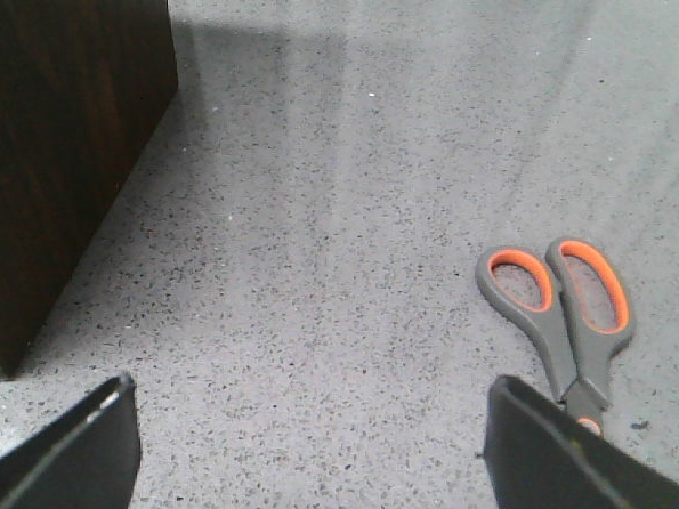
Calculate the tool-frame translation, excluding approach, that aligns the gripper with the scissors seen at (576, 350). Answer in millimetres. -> right: 128 millimetres and down: 66 millimetres
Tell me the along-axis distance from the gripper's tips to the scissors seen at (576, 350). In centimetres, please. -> around 14.1 centimetres
